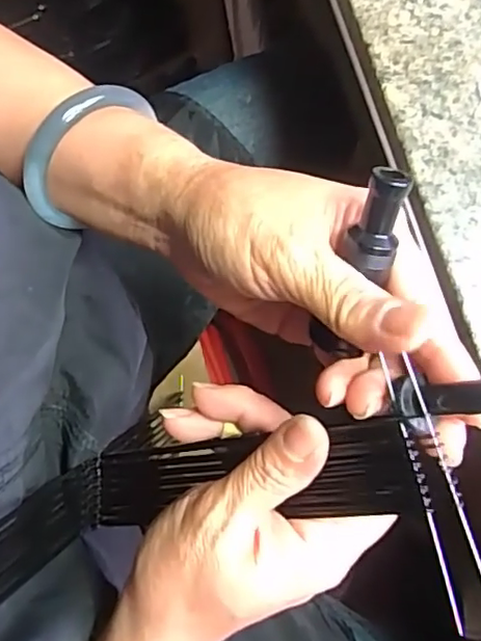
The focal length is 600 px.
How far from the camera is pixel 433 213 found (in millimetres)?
289

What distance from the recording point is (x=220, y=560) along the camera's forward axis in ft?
0.723

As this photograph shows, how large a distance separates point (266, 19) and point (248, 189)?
707mm

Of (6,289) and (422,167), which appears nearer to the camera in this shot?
(6,289)

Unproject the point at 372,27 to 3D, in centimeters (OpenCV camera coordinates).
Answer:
(7.0, -15.6, 30.3)

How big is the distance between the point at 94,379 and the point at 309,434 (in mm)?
165

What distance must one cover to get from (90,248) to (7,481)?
12.5 cm

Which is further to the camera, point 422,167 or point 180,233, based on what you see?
point 422,167

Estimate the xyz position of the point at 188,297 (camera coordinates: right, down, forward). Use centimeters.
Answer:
(-3.9, -1.9, 44.9)

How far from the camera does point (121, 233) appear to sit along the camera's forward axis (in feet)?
0.835

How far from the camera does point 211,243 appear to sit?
8.03 inches

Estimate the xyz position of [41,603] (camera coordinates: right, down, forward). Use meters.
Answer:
(-0.084, 0.117, 0.266)

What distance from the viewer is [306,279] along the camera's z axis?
0.618ft

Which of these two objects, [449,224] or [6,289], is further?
[449,224]

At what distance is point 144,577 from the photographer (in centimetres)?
23.3

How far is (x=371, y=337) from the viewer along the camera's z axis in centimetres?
17.9

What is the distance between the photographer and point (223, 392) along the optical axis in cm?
24.8

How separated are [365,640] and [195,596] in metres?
0.260

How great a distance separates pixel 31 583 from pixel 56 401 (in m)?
0.099

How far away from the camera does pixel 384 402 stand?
19.7cm

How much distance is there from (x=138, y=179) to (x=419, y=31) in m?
0.181
